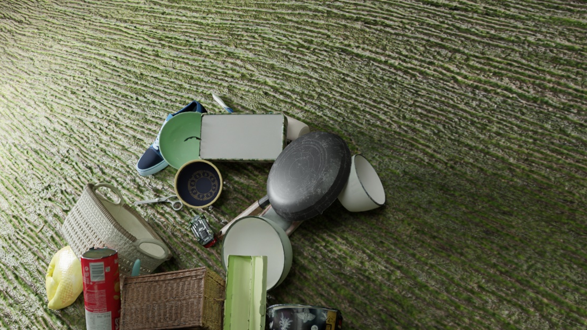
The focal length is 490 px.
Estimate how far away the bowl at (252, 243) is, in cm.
95.8
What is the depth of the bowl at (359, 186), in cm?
97.1
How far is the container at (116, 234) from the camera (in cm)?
107.4
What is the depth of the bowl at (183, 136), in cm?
120.5
